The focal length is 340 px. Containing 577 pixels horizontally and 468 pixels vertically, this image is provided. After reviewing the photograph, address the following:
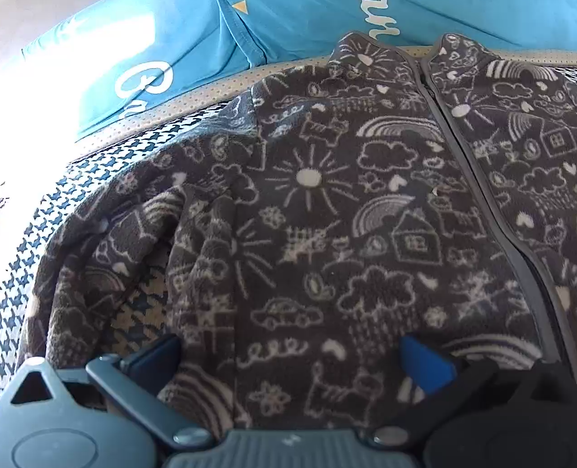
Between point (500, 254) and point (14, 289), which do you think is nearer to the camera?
point (500, 254)

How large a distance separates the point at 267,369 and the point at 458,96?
25.6cm

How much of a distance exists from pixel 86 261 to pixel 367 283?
0.173m

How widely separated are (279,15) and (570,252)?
349 millimetres

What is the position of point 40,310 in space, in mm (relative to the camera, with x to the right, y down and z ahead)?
(-153, 44, 163)

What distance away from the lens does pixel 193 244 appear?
0.574 ft

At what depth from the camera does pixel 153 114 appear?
1.129ft

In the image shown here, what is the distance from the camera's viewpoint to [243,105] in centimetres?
27.0

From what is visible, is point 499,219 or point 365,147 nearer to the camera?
point 499,219

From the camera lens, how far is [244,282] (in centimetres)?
16.9

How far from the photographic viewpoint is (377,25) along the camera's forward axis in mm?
327

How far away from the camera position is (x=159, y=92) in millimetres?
354

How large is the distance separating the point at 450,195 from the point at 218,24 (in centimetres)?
30.5

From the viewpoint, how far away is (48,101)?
1.103 feet

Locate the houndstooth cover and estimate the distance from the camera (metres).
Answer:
[12,263], 0.254 metres

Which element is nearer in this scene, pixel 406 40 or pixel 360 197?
pixel 360 197

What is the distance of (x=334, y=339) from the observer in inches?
5.75

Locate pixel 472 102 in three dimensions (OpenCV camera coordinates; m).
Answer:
(0.152, -0.112, 0.235)

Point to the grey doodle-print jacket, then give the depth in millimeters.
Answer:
(373, 226), 187 millimeters
